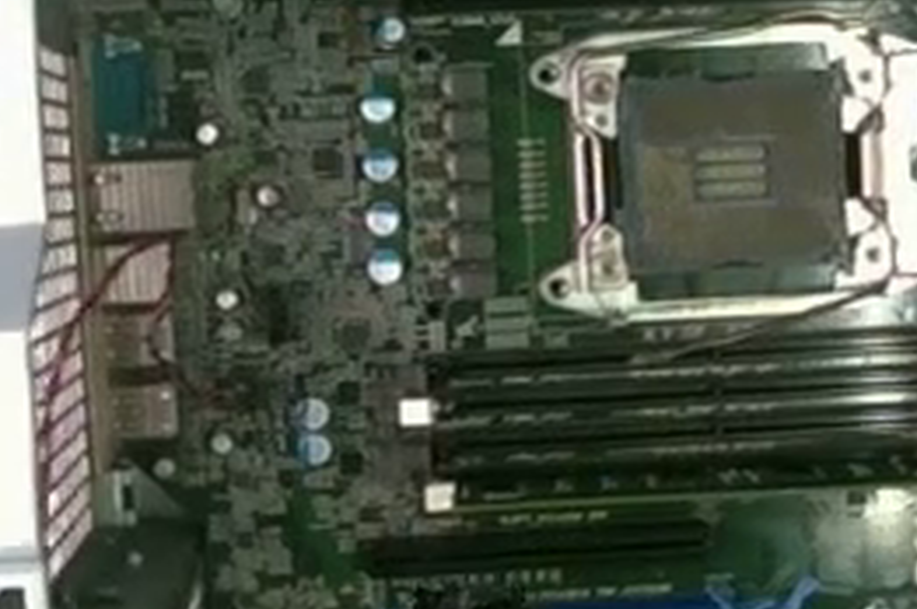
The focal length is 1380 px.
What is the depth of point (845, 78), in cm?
35.9
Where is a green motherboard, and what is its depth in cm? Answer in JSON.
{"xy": [915, 523], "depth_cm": 36.7}
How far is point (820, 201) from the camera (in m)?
0.360
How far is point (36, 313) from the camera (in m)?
0.213
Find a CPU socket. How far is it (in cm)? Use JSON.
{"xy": [743, 159], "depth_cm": 35.9}
